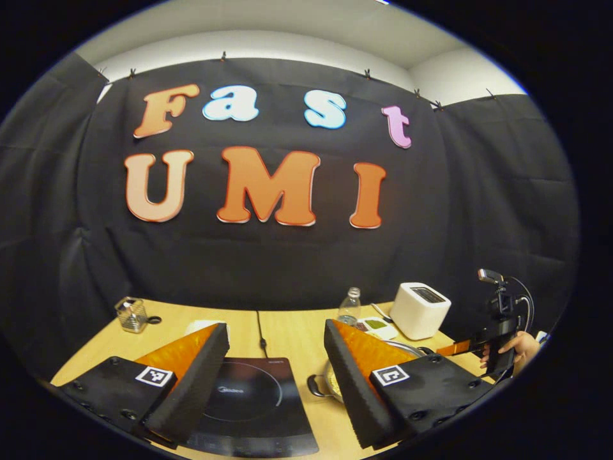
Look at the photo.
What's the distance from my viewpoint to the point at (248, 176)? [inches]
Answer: 26.0 in
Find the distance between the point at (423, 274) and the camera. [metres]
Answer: 0.809 m
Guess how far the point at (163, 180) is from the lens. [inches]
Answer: 23.0 in
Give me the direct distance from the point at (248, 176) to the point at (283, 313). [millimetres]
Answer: 583 mm
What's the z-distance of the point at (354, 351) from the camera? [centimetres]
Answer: 9.7 cm
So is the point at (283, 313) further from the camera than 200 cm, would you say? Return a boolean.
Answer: false
